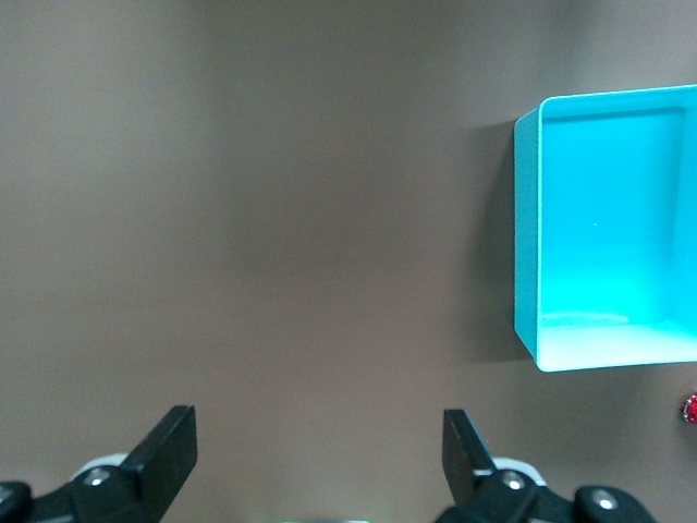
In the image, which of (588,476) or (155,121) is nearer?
(155,121)

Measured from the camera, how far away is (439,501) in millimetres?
677

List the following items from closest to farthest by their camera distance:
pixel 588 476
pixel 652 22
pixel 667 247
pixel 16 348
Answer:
pixel 652 22 < pixel 667 247 < pixel 16 348 < pixel 588 476

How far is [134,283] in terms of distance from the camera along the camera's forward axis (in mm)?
598

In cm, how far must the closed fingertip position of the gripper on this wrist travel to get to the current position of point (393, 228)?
43.5

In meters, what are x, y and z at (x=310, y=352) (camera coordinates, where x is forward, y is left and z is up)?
(0.619, 0.059, -0.130)

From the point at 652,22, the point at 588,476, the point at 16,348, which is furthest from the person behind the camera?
the point at 588,476

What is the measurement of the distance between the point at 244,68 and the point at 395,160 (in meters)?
0.228

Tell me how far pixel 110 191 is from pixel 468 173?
1.596ft

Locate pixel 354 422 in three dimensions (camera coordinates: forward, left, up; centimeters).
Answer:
(64.5, -0.5, -24.3)

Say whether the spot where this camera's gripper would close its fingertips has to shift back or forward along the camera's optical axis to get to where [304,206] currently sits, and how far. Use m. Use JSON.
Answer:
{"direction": "forward", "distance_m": 0.410}

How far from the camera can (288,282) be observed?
596mm

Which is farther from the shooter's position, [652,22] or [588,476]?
[588,476]

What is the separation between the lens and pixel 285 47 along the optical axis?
0.531 m

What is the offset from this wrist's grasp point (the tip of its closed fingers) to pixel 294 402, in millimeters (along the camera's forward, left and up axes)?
(474, 75, -150)

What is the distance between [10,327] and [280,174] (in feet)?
1.512

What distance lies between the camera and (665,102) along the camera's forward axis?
51.8cm

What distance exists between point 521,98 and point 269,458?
637 millimetres

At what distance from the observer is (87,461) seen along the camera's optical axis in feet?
2.171

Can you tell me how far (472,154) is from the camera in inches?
22.00

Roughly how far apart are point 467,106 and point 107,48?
468 millimetres

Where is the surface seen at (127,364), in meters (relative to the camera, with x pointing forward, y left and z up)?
(0.625, 0.334, -0.150)

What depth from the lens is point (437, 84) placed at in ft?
1.772

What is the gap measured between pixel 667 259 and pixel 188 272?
67.3 centimetres

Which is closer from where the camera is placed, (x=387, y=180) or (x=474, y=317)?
(x=387, y=180)

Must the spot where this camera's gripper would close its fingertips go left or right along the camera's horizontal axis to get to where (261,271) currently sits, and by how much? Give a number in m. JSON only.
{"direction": "left", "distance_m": 0.115}

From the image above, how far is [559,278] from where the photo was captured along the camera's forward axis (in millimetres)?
594
